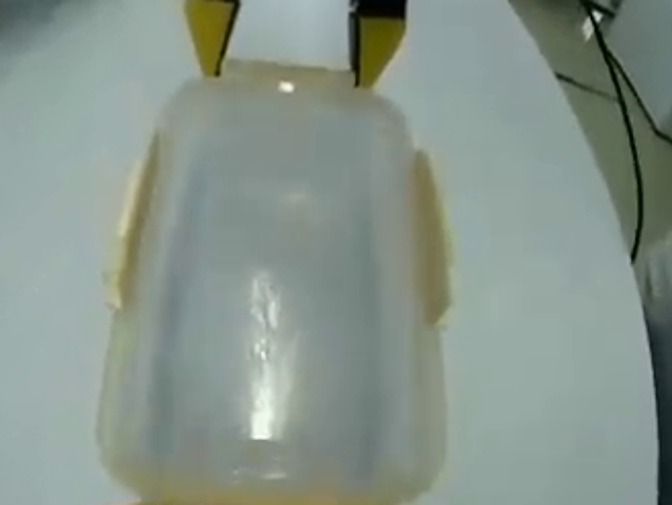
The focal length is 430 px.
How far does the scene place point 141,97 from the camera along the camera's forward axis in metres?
0.277

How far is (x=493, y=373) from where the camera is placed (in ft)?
0.714

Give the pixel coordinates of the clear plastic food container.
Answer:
(274,315)

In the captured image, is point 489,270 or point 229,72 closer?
point 229,72

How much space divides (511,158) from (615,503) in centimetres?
24.6

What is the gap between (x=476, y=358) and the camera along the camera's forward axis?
220 millimetres

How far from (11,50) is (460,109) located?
0.418 m

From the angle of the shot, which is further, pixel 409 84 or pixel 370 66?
pixel 409 84

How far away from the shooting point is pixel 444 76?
0.333 meters

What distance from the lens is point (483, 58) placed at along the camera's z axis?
36.3cm

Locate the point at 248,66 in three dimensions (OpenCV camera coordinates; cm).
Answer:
(-3.7, -8.7, 18.3)

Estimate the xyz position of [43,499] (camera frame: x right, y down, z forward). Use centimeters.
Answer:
(-14.0, 11.8, 14.8)

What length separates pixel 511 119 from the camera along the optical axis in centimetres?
32.3

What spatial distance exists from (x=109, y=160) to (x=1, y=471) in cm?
19.9

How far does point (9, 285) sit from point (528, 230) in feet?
1.069

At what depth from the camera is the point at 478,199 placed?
0.895 feet

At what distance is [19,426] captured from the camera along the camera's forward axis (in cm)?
16.2
